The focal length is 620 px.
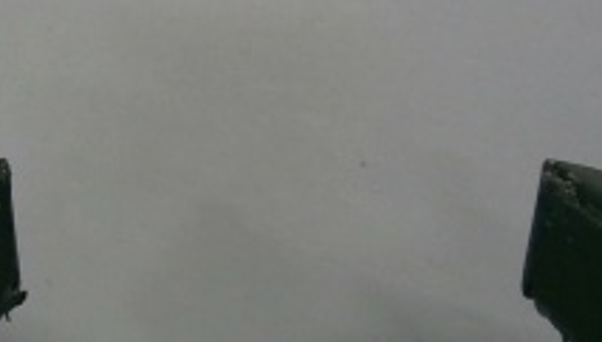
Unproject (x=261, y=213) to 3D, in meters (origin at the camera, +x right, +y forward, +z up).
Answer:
(-0.009, 0.137, -0.009)

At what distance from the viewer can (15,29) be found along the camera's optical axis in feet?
0.505

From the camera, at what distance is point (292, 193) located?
0.141 metres

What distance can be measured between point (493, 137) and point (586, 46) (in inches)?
1.70

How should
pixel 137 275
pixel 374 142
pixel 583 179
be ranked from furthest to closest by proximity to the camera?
pixel 374 142 > pixel 137 275 > pixel 583 179

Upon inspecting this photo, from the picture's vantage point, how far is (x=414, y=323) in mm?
129

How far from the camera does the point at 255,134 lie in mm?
147

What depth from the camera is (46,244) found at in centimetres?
12.6

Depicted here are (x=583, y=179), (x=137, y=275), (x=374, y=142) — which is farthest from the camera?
(x=374, y=142)

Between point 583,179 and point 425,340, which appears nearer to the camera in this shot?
point 583,179

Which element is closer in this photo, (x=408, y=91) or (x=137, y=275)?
(x=137, y=275)

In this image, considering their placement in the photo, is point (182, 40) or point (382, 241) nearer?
point (382, 241)

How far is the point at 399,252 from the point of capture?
0.449 feet

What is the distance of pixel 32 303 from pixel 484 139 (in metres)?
0.110

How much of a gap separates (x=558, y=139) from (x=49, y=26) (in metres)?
0.132

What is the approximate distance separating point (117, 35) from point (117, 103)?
0.073ft

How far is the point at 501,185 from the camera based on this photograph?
149mm

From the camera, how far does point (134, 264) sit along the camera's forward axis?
0.127 meters

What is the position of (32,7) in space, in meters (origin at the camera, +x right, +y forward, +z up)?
(-0.073, 0.158, 0.045)

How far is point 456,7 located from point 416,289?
0.085 meters

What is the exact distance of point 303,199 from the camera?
0.140m

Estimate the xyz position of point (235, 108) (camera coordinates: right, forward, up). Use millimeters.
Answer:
(-16, 150, 15)

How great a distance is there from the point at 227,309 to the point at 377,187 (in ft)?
0.146
